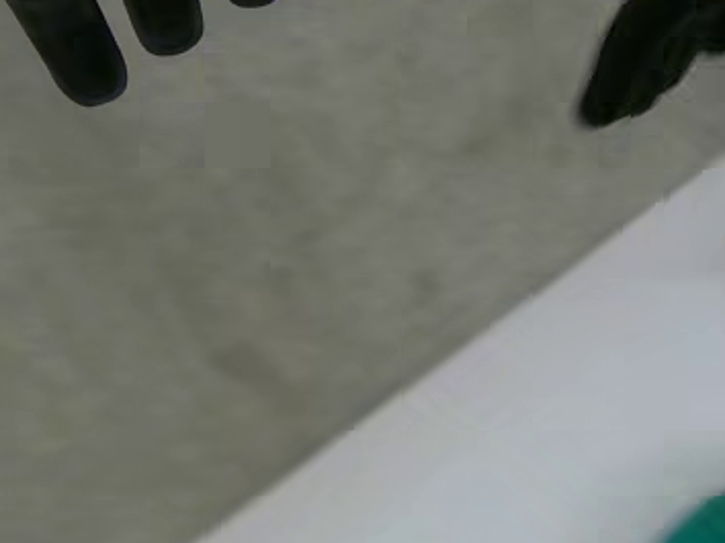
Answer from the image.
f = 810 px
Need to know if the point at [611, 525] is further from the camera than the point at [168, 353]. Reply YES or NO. NO
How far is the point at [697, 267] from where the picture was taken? It's roughly 61.2 cm from the lens.
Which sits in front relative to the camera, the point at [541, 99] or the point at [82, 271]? The point at [82, 271] is in front.
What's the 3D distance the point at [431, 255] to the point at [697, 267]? They're about 24.2 cm apart.
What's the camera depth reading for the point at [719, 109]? 90.2 cm.
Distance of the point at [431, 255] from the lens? Approximately 75.4 cm.
